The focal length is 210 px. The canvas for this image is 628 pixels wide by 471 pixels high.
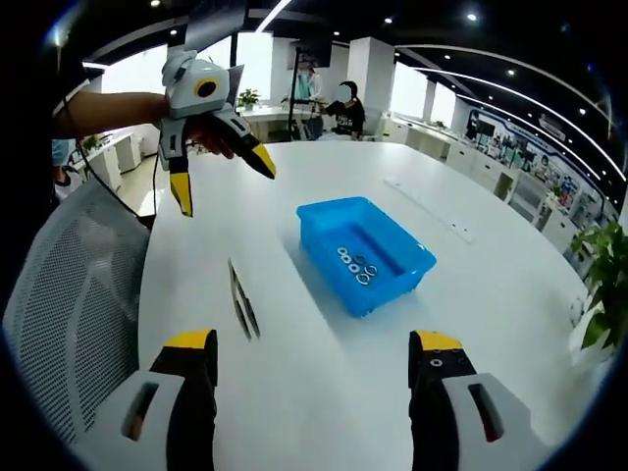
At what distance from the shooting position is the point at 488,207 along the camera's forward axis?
530mm

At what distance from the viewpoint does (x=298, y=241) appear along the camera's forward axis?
0.32m

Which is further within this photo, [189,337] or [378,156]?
[378,156]

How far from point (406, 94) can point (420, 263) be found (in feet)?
17.32

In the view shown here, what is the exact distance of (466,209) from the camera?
18.89 inches

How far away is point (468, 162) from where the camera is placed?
1867 mm

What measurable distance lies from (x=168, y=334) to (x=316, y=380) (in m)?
0.17

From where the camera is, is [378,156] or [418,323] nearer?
[418,323]

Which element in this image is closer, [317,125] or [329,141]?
[329,141]

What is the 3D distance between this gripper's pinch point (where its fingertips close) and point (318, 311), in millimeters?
99

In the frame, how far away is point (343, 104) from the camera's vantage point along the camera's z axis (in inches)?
72.53

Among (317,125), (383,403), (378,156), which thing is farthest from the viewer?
(317,125)

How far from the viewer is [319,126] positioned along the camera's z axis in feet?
7.79

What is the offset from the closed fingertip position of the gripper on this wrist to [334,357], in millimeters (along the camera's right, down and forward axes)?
(14, 54, 56)

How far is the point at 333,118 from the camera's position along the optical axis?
227.6 centimetres

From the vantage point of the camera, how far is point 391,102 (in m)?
3.58

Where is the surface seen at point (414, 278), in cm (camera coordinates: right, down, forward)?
(11.6, 4.4, 22.0)

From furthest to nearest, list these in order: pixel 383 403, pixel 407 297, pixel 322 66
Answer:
pixel 322 66
pixel 407 297
pixel 383 403

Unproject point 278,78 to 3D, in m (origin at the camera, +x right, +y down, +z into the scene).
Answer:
(-0.674, -2.936, 2.871)

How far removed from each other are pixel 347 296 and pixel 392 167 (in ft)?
1.92

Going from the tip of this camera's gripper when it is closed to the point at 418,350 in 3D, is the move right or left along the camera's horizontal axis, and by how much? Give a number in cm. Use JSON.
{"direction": "right", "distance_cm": 6.4}

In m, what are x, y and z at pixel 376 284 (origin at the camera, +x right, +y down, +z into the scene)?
(0.079, 0.057, 0.258)

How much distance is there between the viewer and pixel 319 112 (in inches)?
79.58

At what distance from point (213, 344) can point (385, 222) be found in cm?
27.3

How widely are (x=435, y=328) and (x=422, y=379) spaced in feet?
0.52

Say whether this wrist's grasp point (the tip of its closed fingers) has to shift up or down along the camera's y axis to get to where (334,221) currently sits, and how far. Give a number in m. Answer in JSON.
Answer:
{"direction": "up", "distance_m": 0.092}

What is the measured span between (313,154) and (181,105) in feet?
1.84
